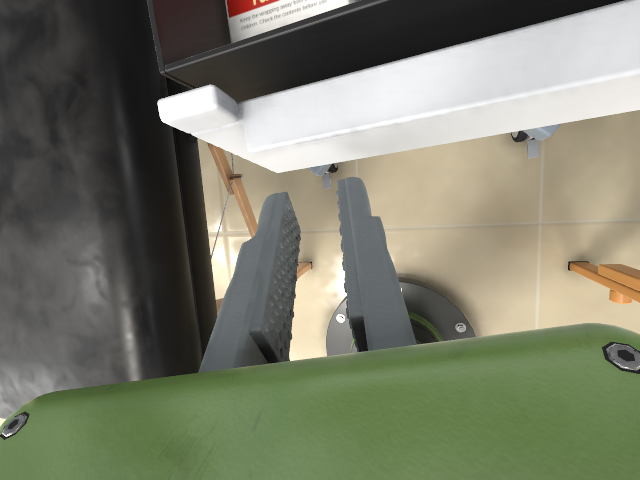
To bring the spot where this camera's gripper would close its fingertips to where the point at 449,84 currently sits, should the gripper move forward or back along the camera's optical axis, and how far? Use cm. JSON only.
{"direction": "back", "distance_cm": 3.2}

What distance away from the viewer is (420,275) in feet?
2.754

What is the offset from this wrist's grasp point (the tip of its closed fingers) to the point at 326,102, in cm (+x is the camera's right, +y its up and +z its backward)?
(0.4, 3.4, 1.8)

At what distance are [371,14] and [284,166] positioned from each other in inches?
4.96

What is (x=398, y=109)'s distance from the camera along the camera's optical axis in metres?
0.119

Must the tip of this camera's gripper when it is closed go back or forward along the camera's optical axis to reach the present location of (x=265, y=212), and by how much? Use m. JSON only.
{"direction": "back", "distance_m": 0.028}

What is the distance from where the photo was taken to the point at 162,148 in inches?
12.08

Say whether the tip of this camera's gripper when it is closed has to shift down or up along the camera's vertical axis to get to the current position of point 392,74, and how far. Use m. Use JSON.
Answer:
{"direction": "up", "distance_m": 0.041}

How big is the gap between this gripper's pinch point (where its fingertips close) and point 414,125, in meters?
0.068

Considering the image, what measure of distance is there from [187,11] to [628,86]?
211 mm

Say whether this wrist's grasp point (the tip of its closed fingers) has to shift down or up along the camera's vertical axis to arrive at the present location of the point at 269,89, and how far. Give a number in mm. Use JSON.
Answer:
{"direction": "up", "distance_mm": 57}

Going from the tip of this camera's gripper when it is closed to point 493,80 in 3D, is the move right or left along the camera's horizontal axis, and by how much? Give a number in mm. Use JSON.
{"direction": "right", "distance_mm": 64}

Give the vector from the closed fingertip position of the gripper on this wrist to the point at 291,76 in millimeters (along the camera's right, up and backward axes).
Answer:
(-13, 57, -4)

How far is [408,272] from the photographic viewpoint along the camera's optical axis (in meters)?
0.848

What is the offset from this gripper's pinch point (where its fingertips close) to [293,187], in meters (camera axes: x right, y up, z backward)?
(-0.079, 0.135, -0.764)

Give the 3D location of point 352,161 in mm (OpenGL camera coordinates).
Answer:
(92, 222, -847)

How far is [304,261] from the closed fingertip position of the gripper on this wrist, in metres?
0.796

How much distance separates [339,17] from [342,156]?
106 millimetres

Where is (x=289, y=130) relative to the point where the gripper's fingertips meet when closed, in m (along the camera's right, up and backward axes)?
(-0.013, 0.025, 0.011)

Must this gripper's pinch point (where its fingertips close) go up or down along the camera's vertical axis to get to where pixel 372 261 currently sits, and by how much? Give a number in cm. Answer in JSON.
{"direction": "down", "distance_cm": 2.9}
